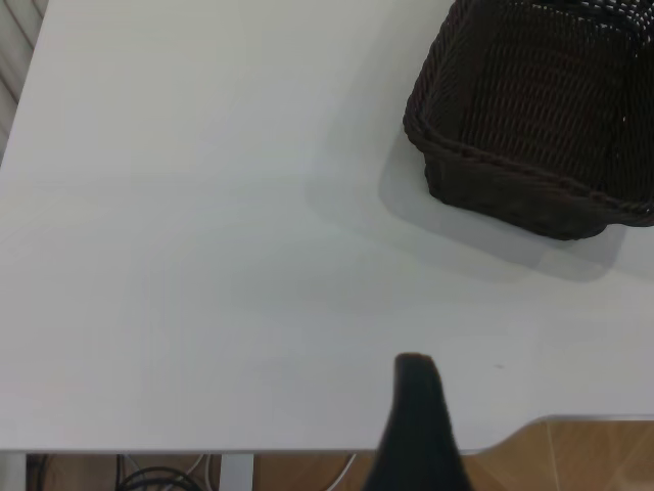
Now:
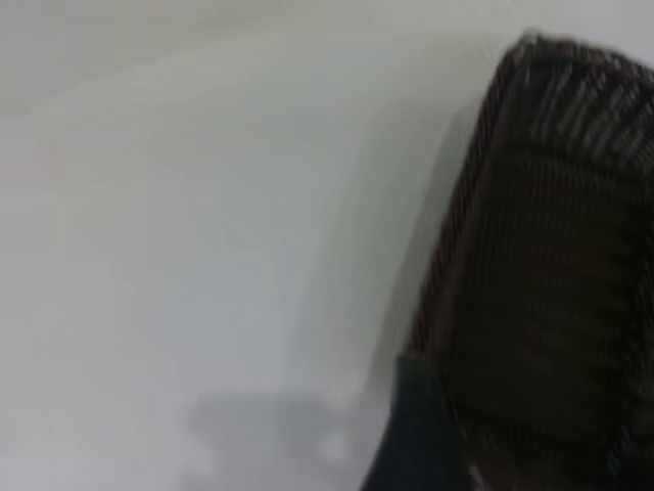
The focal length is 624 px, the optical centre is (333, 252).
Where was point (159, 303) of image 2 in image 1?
[217, 108]
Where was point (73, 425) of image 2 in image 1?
[140, 189]
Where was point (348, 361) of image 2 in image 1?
[374, 156]
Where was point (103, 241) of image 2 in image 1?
[174, 64]
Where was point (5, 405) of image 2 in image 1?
[85, 172]
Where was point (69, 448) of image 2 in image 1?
[136, 205]
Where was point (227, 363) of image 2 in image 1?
[271, 153]
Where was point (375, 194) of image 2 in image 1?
[401, 41]
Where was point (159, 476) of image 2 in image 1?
[210, 229]
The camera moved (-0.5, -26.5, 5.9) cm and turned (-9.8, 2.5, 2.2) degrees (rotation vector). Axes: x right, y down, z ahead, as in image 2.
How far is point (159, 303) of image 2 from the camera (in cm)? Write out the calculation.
Same point in image 1: (217, 108)
Lens distortion: small
Corrected for the turn = (217, 108) rotated by (9.8, -2.5, -2.2) degrees = (173, -7)
Parallax in y = -7 - 303 = -310 px
Pixels from centre = -7 - 252 = -259 px
Depth = (focal length * move down - pixels from centre * move ahead) / parallax = (624 * (-26.5) - (-259) * 5.9) / (-310) = (-16536 - (-1528.1)) / (-310) = -15007.9 / (-310) = 48.4 cm
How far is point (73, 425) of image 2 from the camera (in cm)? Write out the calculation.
Same point in image 1: (140, 189)
Lens distortion: small
Corrected for the turn = (140, 189) rotated by (9.8, -2.5, -2.2) degrees = (98, 85)
Parallax in y = 85 - 425 = -340 px
Pixels from centre = 85 - 252 = -167 px
Depth = (focal length * move down - pixels from centre * move ahead) / parallax = (624 * (-26.5) - (-167) * 5.9) / (-340) = (-16536 - (-985.3)) / (-340) = -15550.7 / (-340) = 45.7 cm
